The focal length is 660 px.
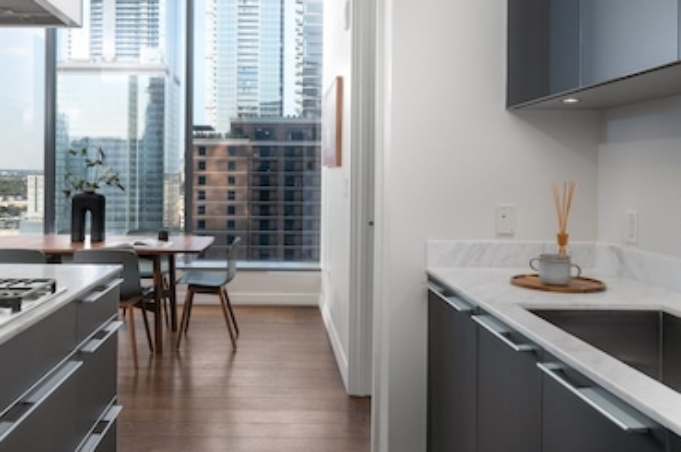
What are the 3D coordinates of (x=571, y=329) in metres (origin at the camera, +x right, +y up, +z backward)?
(0.62, -0.28, -1.90)

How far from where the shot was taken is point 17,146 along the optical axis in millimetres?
5866

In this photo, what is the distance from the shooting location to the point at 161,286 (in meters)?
4.50

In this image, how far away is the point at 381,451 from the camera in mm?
2611

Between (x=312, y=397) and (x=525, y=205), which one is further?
(x=312, y=397)

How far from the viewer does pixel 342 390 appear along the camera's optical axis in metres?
3.75

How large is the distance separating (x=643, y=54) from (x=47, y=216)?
5.63m

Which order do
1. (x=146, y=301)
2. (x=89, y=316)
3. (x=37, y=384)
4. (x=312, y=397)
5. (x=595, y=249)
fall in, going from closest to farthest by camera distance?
(x=37, y=384) < (x=89, y=316) < (x=595, y=249) < (x=312, y=397) < (x=146, y=301)

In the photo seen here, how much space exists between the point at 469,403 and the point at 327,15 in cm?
394

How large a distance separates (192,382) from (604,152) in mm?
2496

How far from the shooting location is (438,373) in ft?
7.57

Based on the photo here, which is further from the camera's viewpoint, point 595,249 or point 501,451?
point 595,249

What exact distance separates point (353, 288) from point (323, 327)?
1.52 metres

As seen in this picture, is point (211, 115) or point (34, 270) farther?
point (211, 115)

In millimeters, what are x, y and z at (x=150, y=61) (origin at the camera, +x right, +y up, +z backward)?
(-1794, 1548, -6015)

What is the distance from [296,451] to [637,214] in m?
1.67

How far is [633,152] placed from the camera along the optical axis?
2268 millimetres

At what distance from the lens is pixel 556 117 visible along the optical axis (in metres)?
2.42

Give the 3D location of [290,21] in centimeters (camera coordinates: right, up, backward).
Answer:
(-47, 192, -607)

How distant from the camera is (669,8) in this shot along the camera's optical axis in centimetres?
147

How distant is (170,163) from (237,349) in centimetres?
234

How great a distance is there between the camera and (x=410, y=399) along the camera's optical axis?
247cm

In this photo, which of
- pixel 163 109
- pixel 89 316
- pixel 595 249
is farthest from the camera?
pixel 163 109
